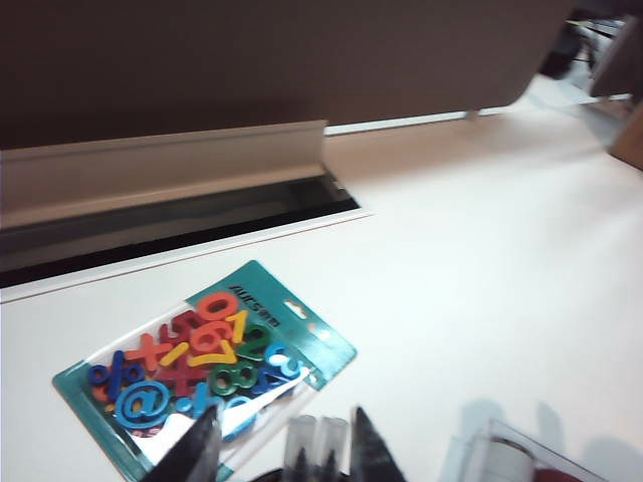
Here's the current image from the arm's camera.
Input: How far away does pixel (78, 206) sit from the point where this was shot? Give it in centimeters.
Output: It's about 42.3 centimeters away.
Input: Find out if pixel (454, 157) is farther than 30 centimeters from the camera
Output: yes
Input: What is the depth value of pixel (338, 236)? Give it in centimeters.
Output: 46.9 centimeters, roughly.
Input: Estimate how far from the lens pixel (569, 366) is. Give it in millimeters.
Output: Its depth is about 414 millimeters.
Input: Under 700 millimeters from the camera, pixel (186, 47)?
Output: yes
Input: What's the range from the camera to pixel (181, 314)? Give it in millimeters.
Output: Somewhere near 348 millimeters.
